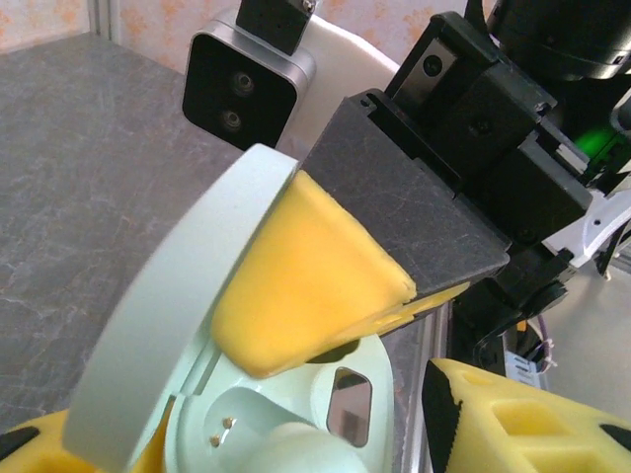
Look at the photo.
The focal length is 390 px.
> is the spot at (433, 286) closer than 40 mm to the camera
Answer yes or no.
No
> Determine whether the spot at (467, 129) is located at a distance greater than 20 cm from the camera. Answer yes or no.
No
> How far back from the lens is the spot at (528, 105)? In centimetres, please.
Approximately 9.8 cm
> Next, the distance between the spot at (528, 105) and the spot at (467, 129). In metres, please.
Approximately 0.016 m
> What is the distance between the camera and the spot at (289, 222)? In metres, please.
Approximately 0.076 m
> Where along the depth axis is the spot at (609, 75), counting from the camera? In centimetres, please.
Approximately 14.5 cm
